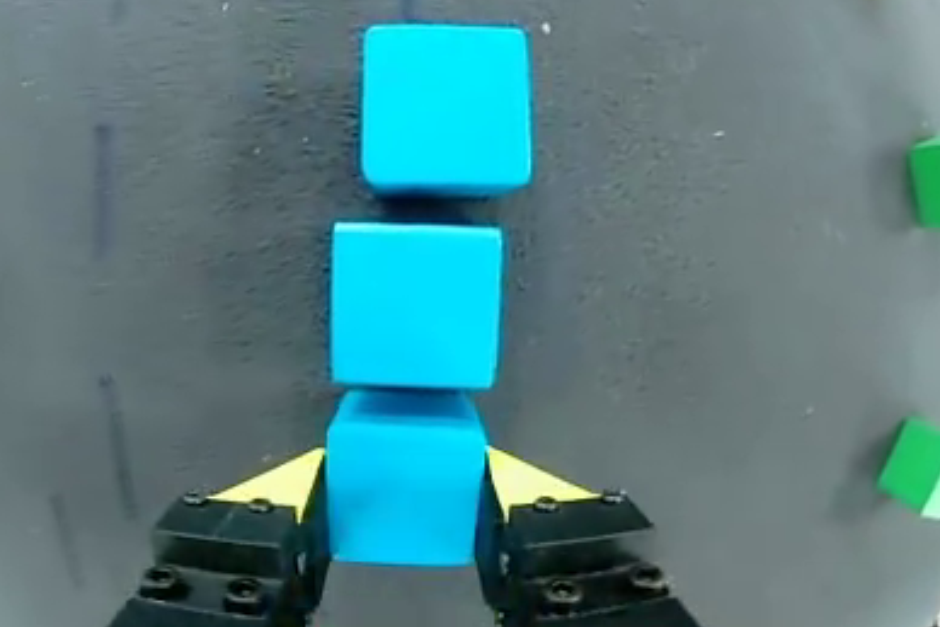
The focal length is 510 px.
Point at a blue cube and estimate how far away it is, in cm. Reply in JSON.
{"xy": [444, 88], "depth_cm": 8.7}
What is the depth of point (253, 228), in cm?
12.1
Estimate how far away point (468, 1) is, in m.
0.116
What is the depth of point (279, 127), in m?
0.119
